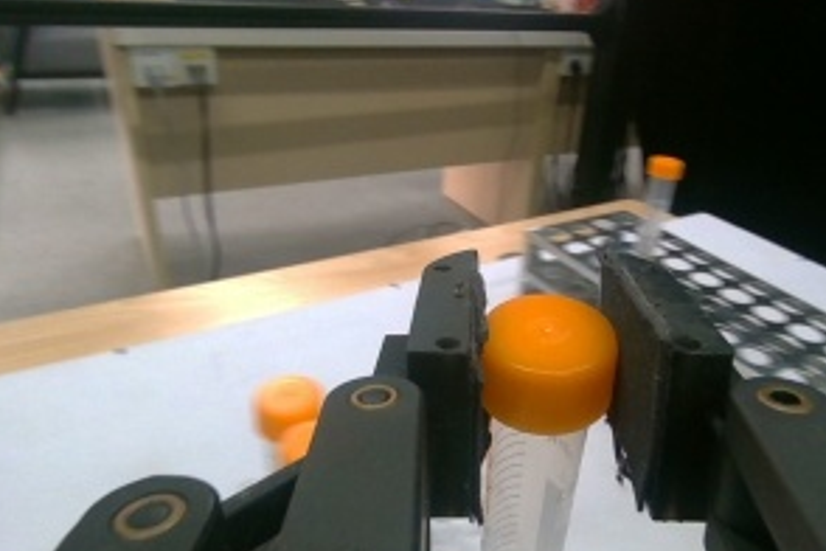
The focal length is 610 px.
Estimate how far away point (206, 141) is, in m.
1.435
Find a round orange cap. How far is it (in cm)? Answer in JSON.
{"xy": [290, 400], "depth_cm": 18.7}
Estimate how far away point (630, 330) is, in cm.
9.0
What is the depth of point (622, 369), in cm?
9.2
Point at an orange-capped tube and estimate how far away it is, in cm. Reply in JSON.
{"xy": [549, 355], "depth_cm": 8.9}
